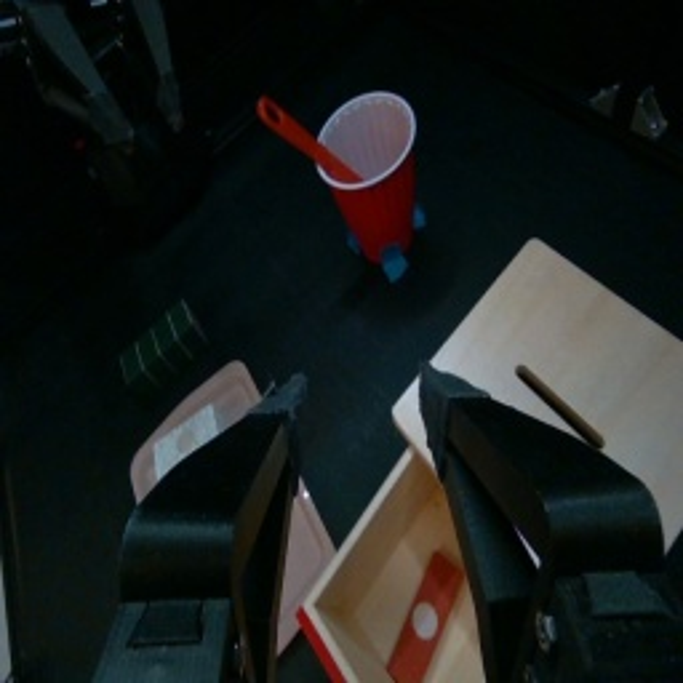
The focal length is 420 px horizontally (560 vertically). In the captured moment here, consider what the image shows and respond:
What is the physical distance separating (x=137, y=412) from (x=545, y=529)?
50.5 centimetres

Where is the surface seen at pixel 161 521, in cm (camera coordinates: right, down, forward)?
(-3.2, 2.4, 7.3)

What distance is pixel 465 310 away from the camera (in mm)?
427

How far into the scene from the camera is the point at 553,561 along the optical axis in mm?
72

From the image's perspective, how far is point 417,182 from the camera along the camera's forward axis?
52.1 centimetres

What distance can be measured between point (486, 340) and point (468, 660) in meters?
0.178

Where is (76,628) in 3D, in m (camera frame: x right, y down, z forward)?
(-0.261, 0.211, 0.405)

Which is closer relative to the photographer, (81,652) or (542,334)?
(542,334)

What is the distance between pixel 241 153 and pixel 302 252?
220 millimetres

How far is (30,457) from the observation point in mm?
513

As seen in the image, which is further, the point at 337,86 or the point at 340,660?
the point at 337,86

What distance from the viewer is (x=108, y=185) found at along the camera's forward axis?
569mm

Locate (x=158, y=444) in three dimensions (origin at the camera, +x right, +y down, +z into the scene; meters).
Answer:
(-0.196, 0.083, 0.442)

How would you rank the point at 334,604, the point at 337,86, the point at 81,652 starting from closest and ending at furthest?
the point at 334,604 → the point at 81,652 → the point at 337,86

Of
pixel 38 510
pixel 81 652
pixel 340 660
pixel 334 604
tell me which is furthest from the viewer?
pixel 38 510

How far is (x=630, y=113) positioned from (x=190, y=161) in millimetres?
548

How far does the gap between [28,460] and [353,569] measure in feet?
1.481

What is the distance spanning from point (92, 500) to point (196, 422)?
0.145 m

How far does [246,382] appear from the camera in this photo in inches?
18.23

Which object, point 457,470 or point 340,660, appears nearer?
point 457,470

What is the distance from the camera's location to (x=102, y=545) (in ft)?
1.427

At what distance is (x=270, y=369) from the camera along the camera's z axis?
465 mm

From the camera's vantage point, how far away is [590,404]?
25.3cm
